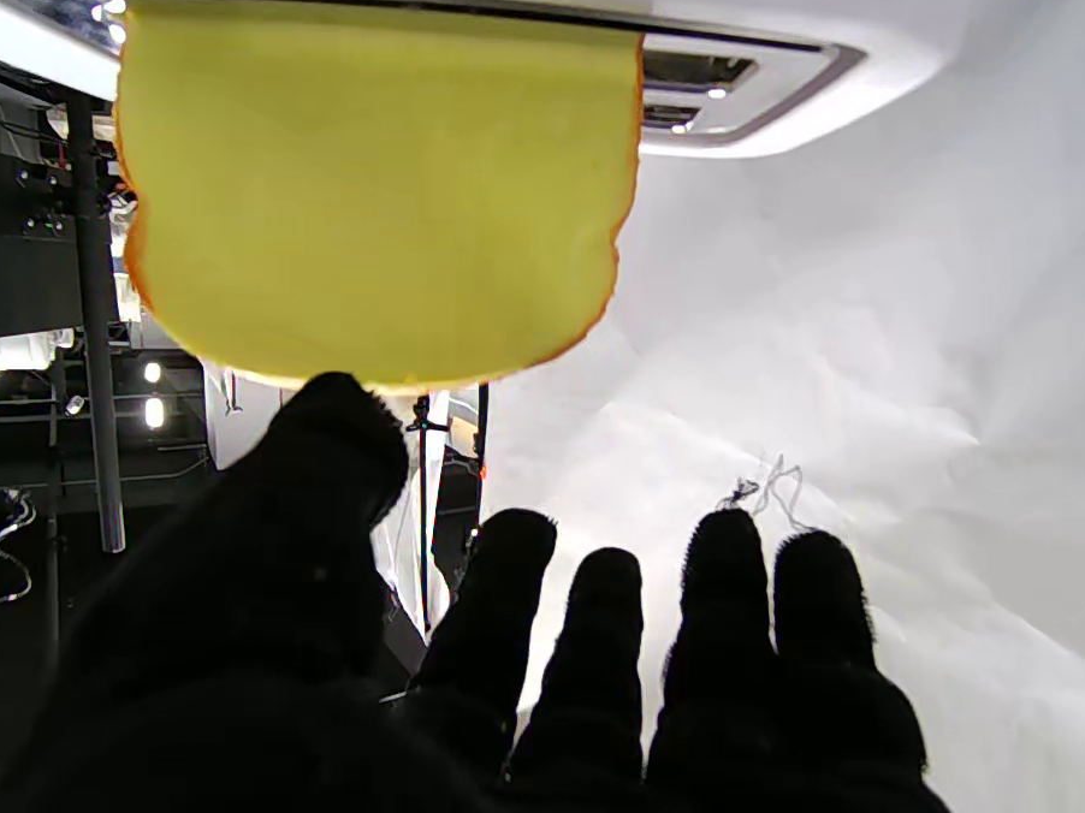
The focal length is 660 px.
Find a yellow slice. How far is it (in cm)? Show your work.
Pixel: (381, 153)
Edges: (130, 182), (627, 213)
Size in the image = √((627 - 130)² + (213 - 182)²) = 498 px
Actual size ≈ 9.6 cm
Depth = focal length · actual size / size in the image = 660 · 9.6 / 498 = 12.7 cm
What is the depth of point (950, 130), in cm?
60.8
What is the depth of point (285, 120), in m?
0.124
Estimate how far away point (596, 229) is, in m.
0.134
